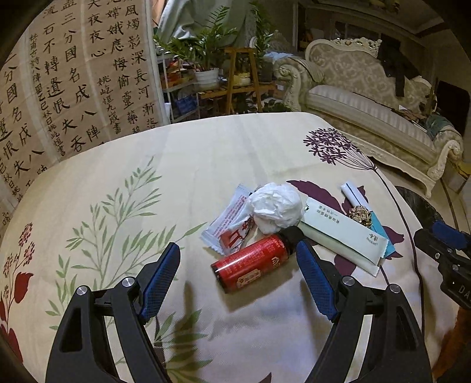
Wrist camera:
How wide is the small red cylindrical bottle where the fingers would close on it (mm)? The breadth of the small red cylindrical bottle is about 22 millimetres.
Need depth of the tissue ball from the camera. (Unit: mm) The estimated depth of the tissue ball from the camera is 126 millimetres.
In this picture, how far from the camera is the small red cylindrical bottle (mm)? The small red cylindrical bottle has a depth from the camera of 112 millimetres.
